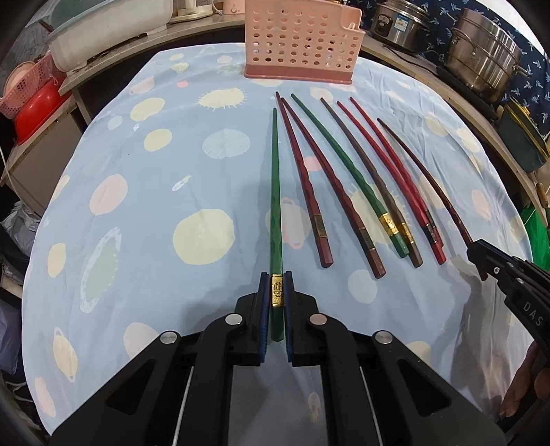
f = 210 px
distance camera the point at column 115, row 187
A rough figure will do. Roughly 6 in.
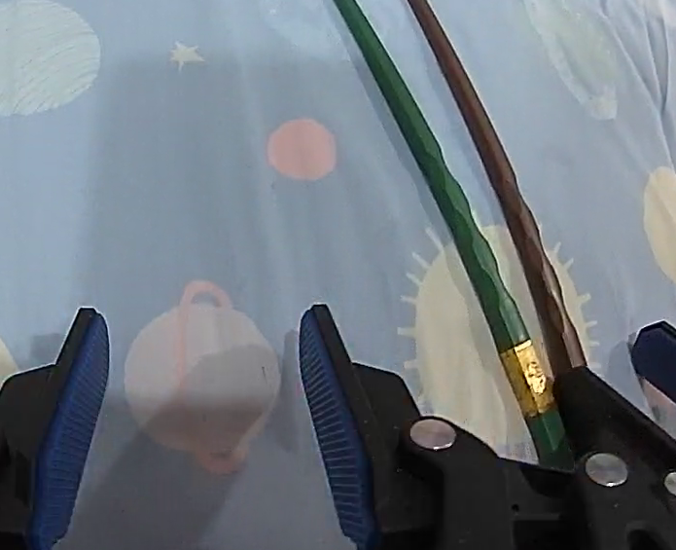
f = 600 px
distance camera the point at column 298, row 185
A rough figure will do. Roughly 6 in.
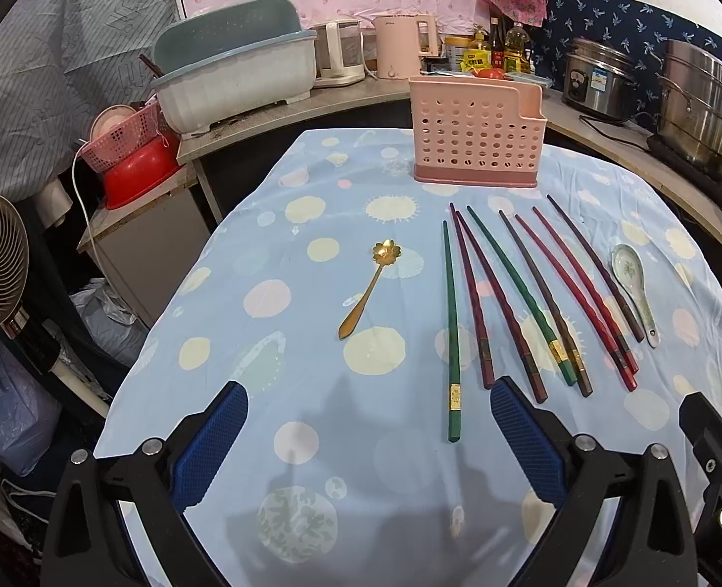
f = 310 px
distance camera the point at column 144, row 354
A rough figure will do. Roughly 9 in.
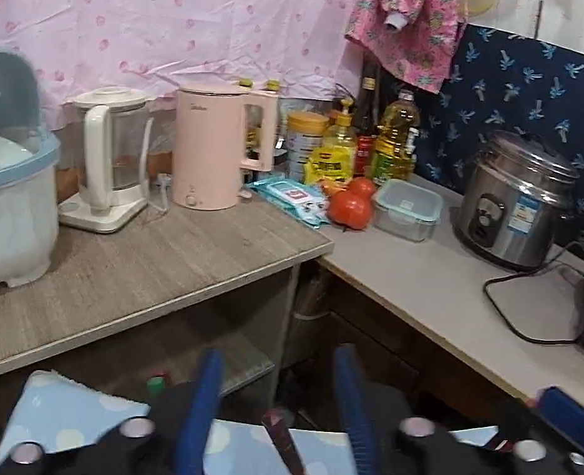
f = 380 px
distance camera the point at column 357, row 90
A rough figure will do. Roughly 41 in.
